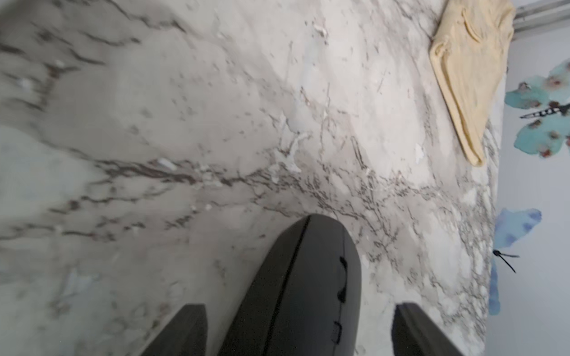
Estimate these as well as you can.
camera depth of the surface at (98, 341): 9.3 centimetres
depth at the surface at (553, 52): 43.3 centimetres
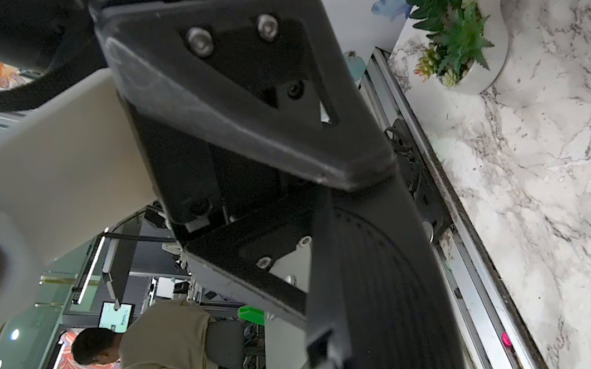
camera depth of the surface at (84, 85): 13.1 centimetres
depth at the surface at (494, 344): 28.7 centimetres
